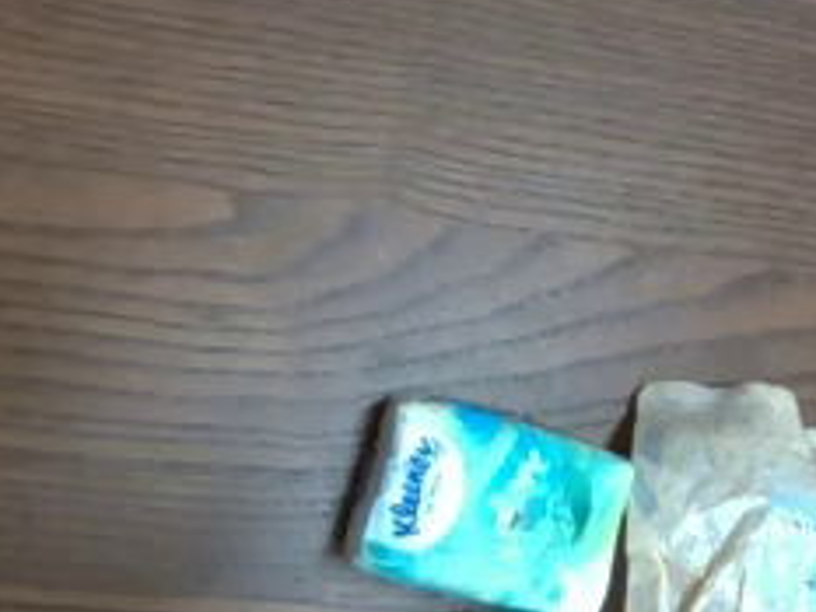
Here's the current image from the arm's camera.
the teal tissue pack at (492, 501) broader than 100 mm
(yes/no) no
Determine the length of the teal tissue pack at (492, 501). roughly 76 mm
